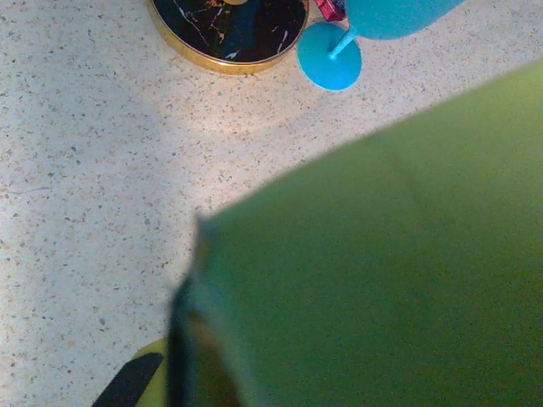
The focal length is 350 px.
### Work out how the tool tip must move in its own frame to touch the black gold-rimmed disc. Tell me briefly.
Move the gripper 4.9 centimeters to the left, 4.9 centimeters up and 27.7 centimeters forward.

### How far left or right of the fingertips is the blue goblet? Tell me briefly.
Looks like 7.2 centimeters to the right.

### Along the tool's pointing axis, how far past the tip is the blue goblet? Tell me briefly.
Estimated 20.2 centimeters.

